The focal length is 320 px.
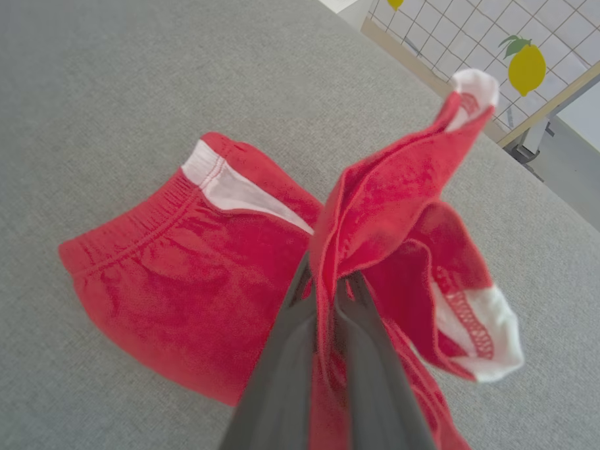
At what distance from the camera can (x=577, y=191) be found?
2.697 feet

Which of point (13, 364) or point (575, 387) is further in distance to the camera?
point (575, 387)

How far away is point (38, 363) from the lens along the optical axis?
6.97 inches

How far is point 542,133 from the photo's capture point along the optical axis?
76.6cm

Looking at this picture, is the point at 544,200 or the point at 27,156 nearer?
the point at 27,156

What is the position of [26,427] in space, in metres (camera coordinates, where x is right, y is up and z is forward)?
(-0.143, -0.106, 0.169)

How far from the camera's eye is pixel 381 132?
278 mm

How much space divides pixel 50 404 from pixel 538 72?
2.853 feet

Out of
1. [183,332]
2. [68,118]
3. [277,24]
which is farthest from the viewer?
[277,24]

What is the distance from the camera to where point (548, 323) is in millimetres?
247

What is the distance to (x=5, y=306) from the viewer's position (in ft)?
0.597

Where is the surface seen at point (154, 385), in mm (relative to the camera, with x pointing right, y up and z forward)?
(-80, -89, 182)

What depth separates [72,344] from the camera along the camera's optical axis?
182mm

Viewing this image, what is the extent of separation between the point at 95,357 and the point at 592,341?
363 millimetres

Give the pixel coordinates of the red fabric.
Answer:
[395,208]

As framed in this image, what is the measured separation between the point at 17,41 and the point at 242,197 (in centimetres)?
21.1

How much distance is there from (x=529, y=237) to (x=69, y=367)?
348 millimetres

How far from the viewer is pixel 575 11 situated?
0.531 m
